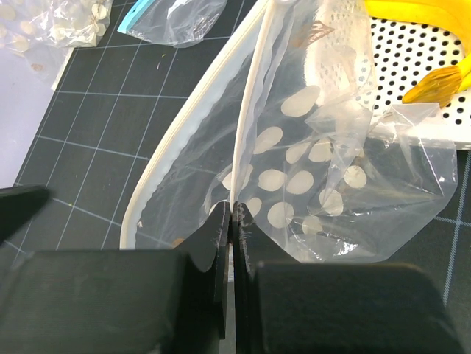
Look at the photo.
Lateral offset, tool tip to the banana? Write numbers in words.
=> Twenty centimetres to the right
How far is the banana from me, looking through this camera? Write numbers in words.
=> Twenty-seven centimetres
